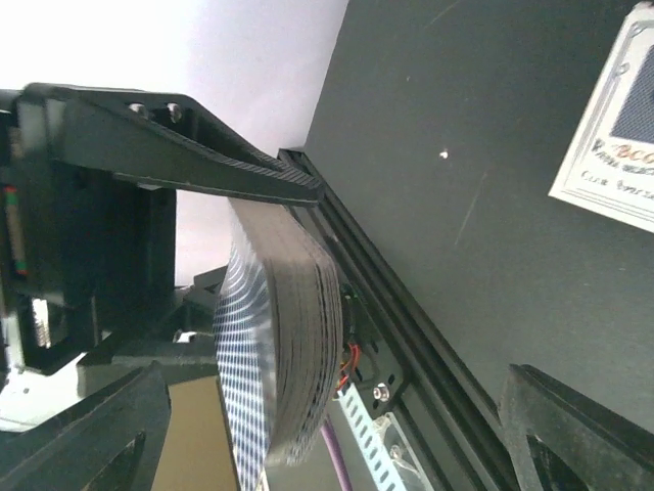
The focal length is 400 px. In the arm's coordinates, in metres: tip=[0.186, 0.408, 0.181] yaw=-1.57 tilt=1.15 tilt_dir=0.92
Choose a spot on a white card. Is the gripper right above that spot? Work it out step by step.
White card: pixel (623, 134)
Spot straight below the gripper: (334, 386)
Error right in the picture ≈ -0.001 m
Error up in the picture ≈ 0.095 m
Picture right, in the arm's axes = (cos(yaw), sin(yaw)) = (cos(-1.57), sin(-1.57)) = (0.001, -1.000)
Picture up, in the arm's axes = (-sin(yaw), cos(yaw)) = (1.000, 0.001)
Move = error right * picture right + error up * picture up = -0.001 * (0.001, -1.000) + 0.095 * (1.000, 0.001) = (0.095, 0.001) m
Goal = tip + move = (0.186, 0.408) + (0.095, 0.001) = (0.281, 0.409) m
Distance to move = sqrt(0.095^2 + 0.001^2) = 0.095 m
Lined up (within 0.02 m)? 0.095 >= 0.02, so no
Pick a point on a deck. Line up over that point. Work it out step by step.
Deck: pixel (281, 358)
Spot straight below the gripper: (334, 386)
Error right in the picture ≈ -0.004 m
Error up in the picture ≈ 0.007 m
Picture right, in the arm's axes = (cos(yaw), sin(yaw)) = (cos(-1.57), sin(-1.57)) = (0.001, -1.000)
Picture up, in the arm's axes = (-sin(yaw), cos(yaw)) = (1.000, 0.001)
Move = error right * picture right + error up * picture up = -0.004 * (0.001, -1.000) + 0.007 * (1.000, 0.001) = (0.007, 0.004) m
Goal = tip + move = (0.186, 0.408) + (0.007, 0.004) = (0.193, 0.412) m
Distance to move = sqrt(0.007^2 + 0.004^2) = 0.008 m
Lined up already (within 0.02 m)? 0.008 < 0.02, so yes
